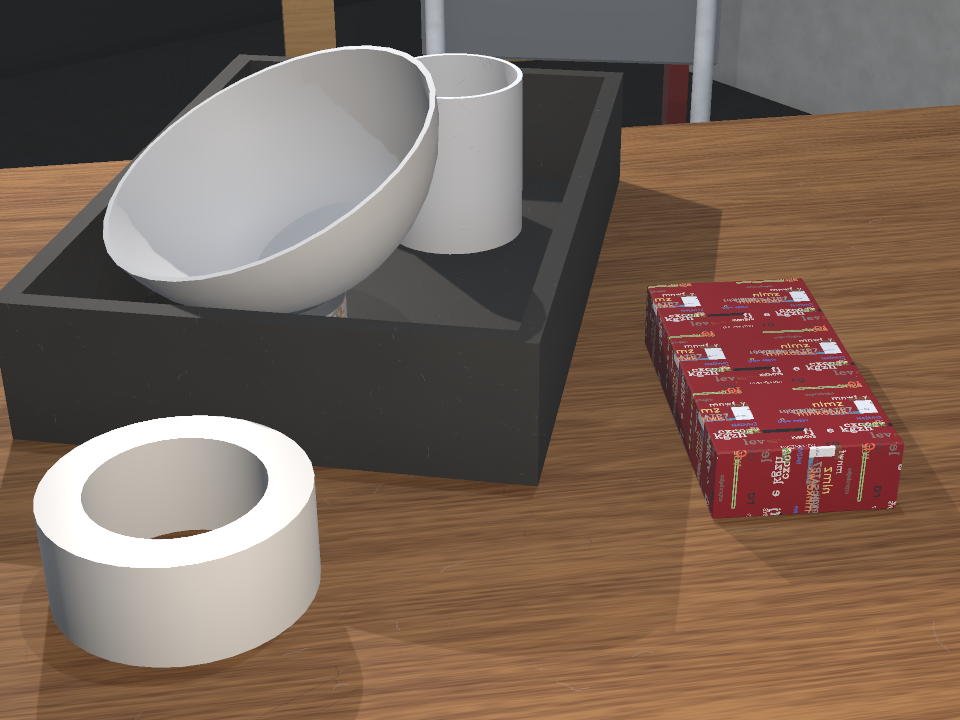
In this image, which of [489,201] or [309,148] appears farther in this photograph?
[489,201]

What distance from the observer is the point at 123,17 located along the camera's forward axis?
412.7 centimetres

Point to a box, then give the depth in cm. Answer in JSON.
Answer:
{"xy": [769, 400], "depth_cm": 72.9}

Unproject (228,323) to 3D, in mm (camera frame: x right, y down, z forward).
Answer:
(-115, -17, 719)

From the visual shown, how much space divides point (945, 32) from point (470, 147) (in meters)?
2.67

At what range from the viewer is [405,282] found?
0.92 meters

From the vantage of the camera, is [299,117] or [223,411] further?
[299,117]

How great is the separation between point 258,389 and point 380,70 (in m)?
0.20

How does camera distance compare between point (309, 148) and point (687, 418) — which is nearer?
point (687, 418)

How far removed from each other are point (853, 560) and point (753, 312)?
172mm

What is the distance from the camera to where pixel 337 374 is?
0.72 meters

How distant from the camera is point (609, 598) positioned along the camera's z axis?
0.66 metres

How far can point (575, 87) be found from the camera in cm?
102.3

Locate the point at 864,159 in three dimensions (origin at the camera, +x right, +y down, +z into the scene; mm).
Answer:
(266, -139, 1089)

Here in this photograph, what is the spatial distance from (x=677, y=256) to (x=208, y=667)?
0.44 meters

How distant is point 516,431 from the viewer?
0.72 meters

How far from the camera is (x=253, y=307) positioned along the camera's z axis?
75.3cm

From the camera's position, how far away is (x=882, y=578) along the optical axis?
667 millimetres
